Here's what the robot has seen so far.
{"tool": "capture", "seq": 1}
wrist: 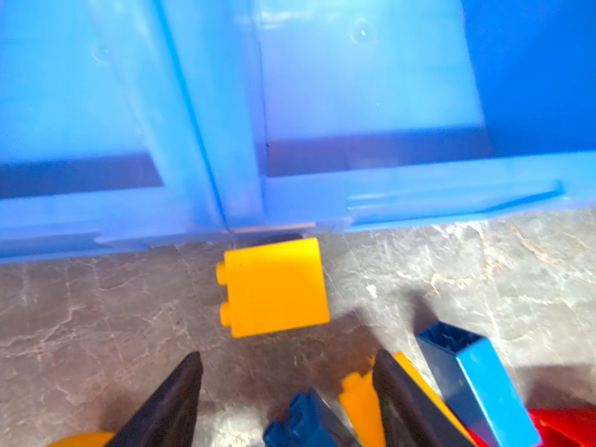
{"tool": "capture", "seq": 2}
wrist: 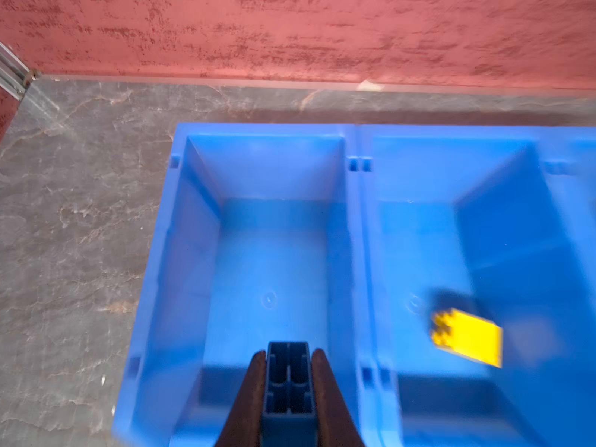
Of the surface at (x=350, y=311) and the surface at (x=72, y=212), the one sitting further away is the surface at (x=72, y=212).
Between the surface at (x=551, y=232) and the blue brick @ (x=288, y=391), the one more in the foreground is the blue brick @ (x=288, y=391).
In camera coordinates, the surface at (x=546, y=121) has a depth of 0.355 m.
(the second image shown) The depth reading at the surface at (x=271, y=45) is 0.347 m.
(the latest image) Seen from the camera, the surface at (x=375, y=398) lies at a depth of 0.147 m.
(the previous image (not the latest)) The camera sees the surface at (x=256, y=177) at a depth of 0.066 m.
